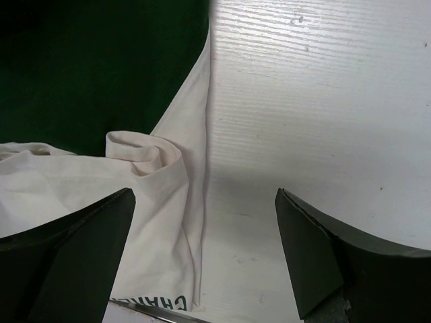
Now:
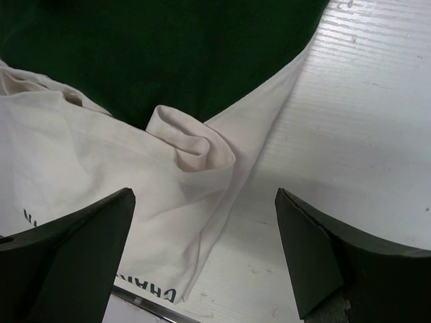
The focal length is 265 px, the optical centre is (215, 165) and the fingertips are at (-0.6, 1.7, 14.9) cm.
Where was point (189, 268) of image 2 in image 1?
[187, 269]
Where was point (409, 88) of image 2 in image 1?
[355, 86]
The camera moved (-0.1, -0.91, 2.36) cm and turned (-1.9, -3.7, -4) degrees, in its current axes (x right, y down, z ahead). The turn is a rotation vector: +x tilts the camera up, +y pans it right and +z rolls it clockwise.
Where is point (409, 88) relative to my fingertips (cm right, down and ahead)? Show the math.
Same point in image 1: (355, 86)
Lens distortion: small
With the camera's turn undone = (355, 86) rotated by (1.9, 3.7, 4) degrees = (385, 84)
Parallax in x = 385 - 409 = -24 px
Pixels from centre = 385 - 215 = 170 px
Depth = (focal length * move right - pixels from centre * move ahead) / parallax = (265 * (-0.1) - 170 * 2.36) / (-24) = (-26.5 - 401.2) / (-24) = -427.7 / (-24) = 17.8 cm
Right of the camera ~ 13.2 cm
Down from the camera ~ -5.3 cm
From the fingertips = (right, down, depth) - fingertips = (13.2, -5.3, 17.8) - (-0.6, 1.7, 14.9) = (13.8, -7.0, 2.9) cm
Between the fingers? no
